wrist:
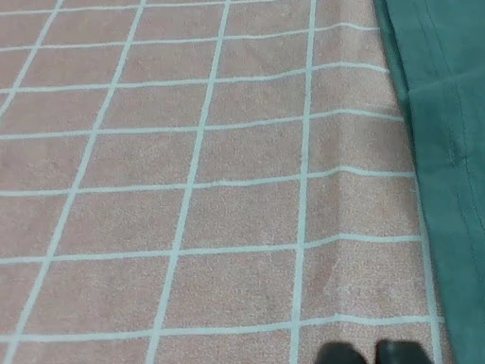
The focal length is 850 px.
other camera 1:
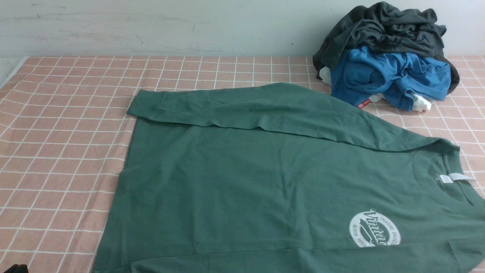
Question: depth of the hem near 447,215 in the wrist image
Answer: roughly 322 mm

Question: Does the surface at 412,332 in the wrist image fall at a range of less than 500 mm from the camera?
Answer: yes

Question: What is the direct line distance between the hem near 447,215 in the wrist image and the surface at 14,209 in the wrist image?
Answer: roughly 175 mm

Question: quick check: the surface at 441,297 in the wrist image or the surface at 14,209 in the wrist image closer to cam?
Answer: the surface at 441,297 in the wrist image

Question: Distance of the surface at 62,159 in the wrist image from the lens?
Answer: roughly 385 mm

